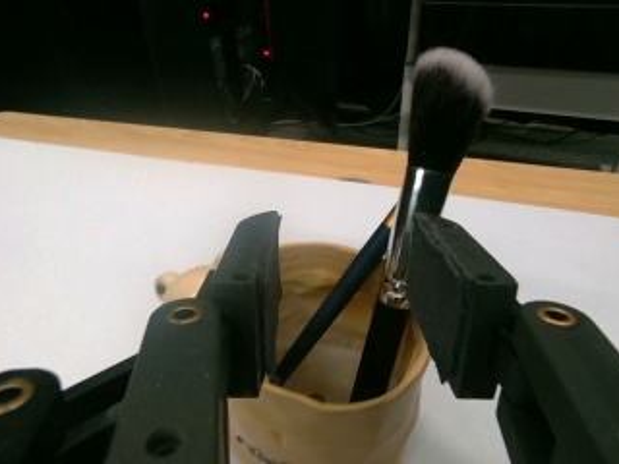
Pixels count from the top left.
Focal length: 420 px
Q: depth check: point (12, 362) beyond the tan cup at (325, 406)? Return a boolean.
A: true
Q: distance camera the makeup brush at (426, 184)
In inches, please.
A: It's 4in away.
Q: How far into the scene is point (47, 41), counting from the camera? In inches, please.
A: Point (47, 41) sits about 51in away.
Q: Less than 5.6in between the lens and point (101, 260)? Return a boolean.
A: false
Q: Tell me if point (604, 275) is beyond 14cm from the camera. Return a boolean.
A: true
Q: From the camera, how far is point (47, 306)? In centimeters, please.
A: The depth is 26cm.
